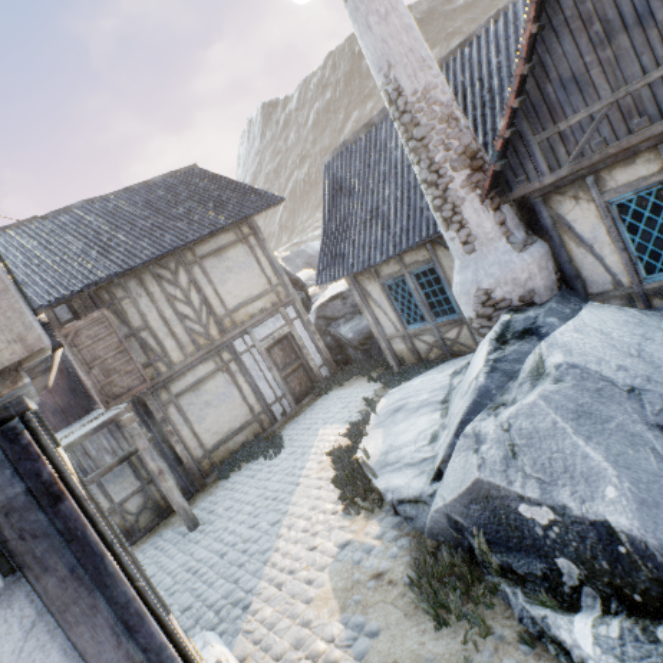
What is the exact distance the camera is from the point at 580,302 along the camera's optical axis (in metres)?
7.77

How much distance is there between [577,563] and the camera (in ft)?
13.7

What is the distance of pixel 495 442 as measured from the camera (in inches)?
194

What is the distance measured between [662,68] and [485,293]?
137 inches

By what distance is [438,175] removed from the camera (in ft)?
25.7

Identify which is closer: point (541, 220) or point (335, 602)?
point (335, 602)

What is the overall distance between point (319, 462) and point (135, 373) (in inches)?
197

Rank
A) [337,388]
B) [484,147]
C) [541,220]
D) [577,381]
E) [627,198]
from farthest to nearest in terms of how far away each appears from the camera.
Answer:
1. [337,388]
2. [484,147]
3. [541,220]
4. [627,198]
5. [577,381]

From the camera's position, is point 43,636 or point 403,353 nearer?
point 43,636

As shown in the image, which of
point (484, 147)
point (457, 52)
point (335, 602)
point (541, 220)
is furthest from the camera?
point (457, 52)

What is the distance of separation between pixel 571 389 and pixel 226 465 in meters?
9.36

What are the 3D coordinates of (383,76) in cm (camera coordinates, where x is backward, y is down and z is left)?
(-771, -413, -80)

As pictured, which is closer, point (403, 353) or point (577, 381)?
point (577, 381)

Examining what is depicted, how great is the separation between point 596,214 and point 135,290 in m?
10.0

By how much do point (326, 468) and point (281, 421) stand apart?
442 centimetres

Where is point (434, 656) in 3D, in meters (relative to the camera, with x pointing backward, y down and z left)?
(-4.43, 3.10, -0.95)

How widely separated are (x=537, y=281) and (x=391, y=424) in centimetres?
355

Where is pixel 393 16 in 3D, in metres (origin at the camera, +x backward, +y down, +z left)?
(-7.40, -4.88, -0.92)

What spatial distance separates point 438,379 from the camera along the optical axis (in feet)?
31.6

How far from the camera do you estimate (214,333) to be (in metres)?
12.8

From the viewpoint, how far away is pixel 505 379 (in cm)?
606

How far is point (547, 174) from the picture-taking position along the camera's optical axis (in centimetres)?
723

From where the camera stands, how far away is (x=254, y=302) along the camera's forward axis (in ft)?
45.1
